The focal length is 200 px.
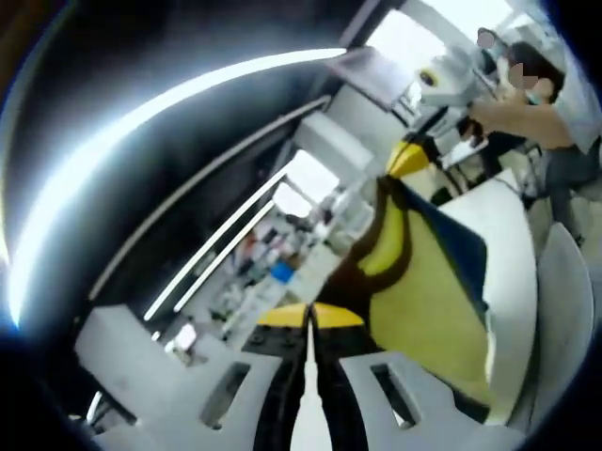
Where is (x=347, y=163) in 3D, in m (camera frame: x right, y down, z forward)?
(0.934, -1.364, 4.597)

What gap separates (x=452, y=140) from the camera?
16.3 centimetres

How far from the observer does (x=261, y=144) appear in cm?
377.4

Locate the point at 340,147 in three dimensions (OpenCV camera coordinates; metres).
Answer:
(0.762, -1.715, 4.447)

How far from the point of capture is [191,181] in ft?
7.937

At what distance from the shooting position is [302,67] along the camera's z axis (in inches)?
113.69

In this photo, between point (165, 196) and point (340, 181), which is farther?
point (340, 181)

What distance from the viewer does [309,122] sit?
4.386 m

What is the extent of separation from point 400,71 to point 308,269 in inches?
94.48

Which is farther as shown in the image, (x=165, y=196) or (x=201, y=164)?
(x=201, y=164)

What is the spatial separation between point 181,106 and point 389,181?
8.366ft

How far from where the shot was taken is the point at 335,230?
284.3cm

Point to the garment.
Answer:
(423, 291)

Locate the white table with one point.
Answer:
(508, 225)

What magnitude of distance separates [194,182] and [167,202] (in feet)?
1.567

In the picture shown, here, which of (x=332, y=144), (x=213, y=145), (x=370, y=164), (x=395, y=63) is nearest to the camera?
(x=395, y=63)

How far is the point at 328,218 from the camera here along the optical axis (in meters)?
3.413

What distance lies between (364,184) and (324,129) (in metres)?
1.869

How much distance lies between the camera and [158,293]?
3.778 m
